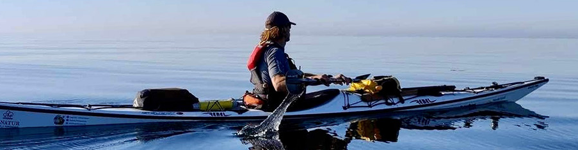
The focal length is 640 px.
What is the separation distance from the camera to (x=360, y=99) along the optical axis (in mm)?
13058

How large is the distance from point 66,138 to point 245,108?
3.24 metres

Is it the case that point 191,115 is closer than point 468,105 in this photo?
Yes

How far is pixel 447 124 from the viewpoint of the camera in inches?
479

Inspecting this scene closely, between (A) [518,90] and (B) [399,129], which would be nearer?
(B) [399,129]

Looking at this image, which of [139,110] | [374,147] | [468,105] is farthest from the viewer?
[468,105]

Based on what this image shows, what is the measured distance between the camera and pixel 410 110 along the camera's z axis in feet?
44.1

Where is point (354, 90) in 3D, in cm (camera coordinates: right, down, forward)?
(140, 33, 1359)

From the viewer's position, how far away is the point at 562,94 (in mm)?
18717

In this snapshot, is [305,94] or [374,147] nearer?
[374,147]

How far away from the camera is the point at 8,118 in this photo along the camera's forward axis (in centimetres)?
1063

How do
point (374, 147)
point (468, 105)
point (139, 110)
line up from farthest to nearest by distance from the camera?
point (468, 105) > point (139, 110) > point (374, 147)

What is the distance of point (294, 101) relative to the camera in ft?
39.0

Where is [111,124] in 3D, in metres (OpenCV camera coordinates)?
(-3.08, 0.86, 11.07)

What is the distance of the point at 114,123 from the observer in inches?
437

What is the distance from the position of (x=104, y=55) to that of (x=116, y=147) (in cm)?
3424

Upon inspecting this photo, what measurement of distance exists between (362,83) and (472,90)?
10.5 feet

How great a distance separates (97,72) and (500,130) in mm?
19569

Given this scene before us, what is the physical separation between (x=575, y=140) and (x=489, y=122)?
7.14 ft

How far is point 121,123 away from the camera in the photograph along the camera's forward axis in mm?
11117

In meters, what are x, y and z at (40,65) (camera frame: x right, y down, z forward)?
(-12.29, -0.47, 31.78)

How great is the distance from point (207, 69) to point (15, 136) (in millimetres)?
19268

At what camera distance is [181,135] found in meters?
10.4
